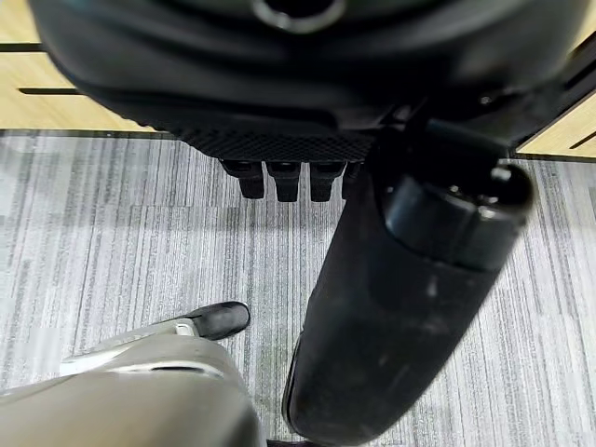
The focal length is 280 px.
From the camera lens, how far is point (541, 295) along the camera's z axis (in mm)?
694

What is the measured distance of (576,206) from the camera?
77.2 centimetres

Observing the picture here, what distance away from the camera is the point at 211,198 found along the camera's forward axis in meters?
0.652

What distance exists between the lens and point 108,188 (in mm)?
631

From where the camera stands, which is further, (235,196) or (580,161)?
(580,161)

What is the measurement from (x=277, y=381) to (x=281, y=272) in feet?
0.726

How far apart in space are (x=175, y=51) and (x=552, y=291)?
916 millimetres

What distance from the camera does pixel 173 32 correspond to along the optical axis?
4.2 centimetres

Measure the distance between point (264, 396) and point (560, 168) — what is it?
3.179ft

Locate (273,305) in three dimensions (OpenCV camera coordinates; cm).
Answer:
(-8.4, 15.8, 61.1)

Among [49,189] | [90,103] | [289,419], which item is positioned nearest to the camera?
[289,419]

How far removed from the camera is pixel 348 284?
6.3cm

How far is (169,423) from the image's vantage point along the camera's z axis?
4.30 inches

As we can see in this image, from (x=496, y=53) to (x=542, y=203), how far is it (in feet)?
3.029

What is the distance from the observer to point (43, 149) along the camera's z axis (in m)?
0.634

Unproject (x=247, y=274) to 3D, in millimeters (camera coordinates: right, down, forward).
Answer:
(-143, 91, 621)

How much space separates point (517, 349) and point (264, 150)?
31.75 inches

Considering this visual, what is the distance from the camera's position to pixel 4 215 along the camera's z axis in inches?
23.36

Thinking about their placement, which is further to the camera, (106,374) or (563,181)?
(563,181)

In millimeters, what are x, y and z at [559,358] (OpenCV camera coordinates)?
(578, 294, 660)

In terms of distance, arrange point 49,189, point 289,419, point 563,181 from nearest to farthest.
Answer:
point 289,419 < point 49,189 < point 563,181

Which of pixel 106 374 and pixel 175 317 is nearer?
pixel 106 374

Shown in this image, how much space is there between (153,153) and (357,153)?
2.353 feet
